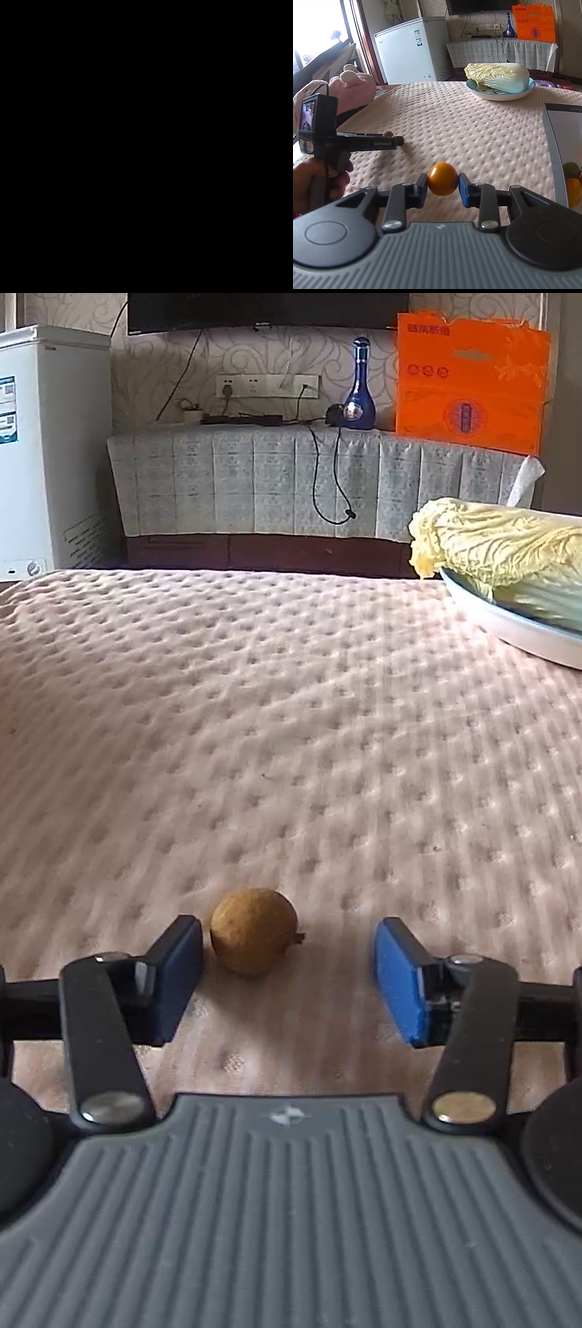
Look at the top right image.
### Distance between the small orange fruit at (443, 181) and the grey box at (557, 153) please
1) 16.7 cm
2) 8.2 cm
1

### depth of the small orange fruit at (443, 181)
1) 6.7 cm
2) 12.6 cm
2

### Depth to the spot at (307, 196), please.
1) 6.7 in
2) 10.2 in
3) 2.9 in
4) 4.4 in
1

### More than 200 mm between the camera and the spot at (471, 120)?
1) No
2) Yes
2

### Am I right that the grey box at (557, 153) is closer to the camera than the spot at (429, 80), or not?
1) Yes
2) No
1

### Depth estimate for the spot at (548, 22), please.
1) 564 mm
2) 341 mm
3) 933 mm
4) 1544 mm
3

